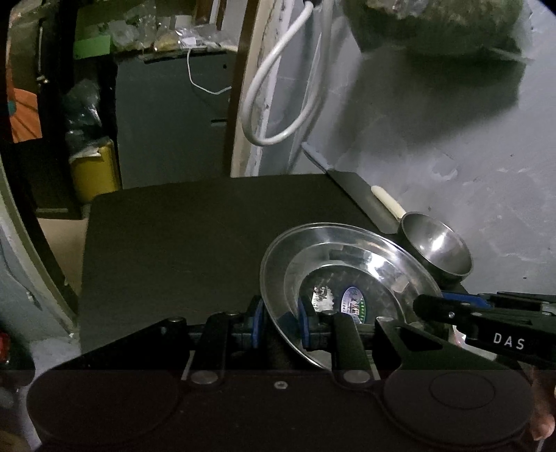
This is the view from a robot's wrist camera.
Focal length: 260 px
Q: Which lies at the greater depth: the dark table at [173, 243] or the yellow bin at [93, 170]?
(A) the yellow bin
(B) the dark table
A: (A)
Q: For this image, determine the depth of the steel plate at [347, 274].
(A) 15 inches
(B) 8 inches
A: (B)
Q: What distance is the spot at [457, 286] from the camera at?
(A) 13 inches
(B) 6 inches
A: (A)
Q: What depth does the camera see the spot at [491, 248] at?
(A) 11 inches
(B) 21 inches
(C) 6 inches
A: (A)
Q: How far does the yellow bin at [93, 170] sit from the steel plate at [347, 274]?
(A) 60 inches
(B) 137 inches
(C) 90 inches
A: (A)
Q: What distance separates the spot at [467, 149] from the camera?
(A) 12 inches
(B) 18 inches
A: (A)
